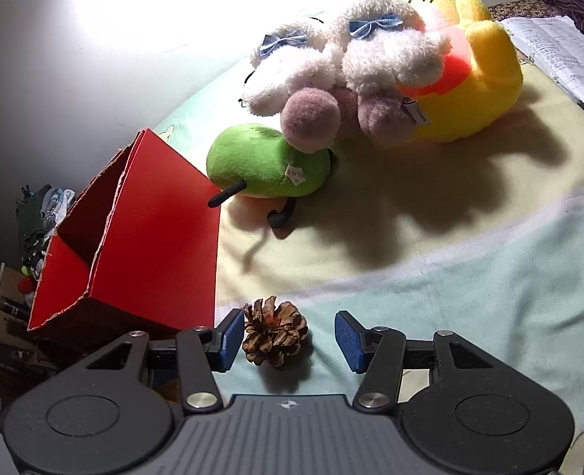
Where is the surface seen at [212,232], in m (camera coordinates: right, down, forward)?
(-0.086, -0.006, 0.312)

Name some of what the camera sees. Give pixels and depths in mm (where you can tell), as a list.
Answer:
- red cardboard box (139, 239): 220 mm
- brown pine cone (274, 332): 174 mm
- paper sheet (560, 51)
- green plush (265, 160): 239 mm
- yellow plush (473, 82): 158 mm

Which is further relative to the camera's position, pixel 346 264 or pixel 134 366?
pixel 346 264

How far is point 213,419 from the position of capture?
0.049 m

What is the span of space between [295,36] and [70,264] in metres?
0.460

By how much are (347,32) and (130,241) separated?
232mm

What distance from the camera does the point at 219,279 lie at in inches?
11.22

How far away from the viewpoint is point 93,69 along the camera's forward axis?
0.514 meters

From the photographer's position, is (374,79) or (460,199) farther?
(460,199)

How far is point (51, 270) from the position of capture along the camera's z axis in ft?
1.125

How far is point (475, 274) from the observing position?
0.161 m

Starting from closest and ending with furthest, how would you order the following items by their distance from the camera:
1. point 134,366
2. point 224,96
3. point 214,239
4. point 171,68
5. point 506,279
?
point 134,366
point 506,279
point 214,239
point 224,96
point 171,68

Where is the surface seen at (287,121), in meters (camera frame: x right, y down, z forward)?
(-0.002, -0.071, 0.170)

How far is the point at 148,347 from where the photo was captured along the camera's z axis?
0.080 meters

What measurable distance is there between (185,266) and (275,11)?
558 millimetres

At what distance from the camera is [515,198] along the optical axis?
16.2 cm

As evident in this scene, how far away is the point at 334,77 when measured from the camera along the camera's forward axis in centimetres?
17.6

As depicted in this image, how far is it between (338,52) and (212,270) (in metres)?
0.231
